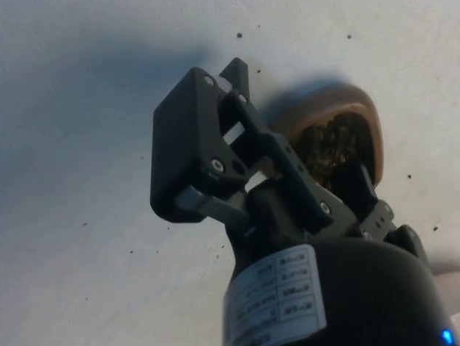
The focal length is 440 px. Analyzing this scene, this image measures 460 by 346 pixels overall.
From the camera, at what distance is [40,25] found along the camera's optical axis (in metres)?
0.216

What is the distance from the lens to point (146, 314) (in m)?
0.380

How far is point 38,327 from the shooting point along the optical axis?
1.224ft

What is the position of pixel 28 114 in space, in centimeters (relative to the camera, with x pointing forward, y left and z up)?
(24.5, 10.9, 3.1)

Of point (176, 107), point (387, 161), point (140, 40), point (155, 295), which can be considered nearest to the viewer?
point (176, 107)

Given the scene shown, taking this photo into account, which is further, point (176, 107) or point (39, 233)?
point (39, 233)

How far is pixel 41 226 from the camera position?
0.980ft

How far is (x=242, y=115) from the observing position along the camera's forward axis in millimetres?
187

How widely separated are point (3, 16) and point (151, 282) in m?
0.219

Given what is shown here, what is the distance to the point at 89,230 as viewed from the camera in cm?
30.8

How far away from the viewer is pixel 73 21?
0.216 m

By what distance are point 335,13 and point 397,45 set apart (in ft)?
0.141

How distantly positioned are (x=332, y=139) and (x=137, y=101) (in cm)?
11.0

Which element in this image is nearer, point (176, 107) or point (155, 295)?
point (176, 107)

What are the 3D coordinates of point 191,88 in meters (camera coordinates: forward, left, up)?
(0.173, 0.015, 0.033)

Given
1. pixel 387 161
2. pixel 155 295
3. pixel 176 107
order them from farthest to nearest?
pixel 155 295 > pixel 387 161 > pixel 176 107

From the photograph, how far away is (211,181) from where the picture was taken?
144 mm

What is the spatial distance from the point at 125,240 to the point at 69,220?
42 millimetres

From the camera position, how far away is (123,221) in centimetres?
30.6

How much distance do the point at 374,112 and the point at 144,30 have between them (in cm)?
12.8

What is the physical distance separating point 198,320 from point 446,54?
0.944 feet

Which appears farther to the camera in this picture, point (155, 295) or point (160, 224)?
point (155, 295)

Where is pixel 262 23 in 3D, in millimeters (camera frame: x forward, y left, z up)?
(229, -17, 76)
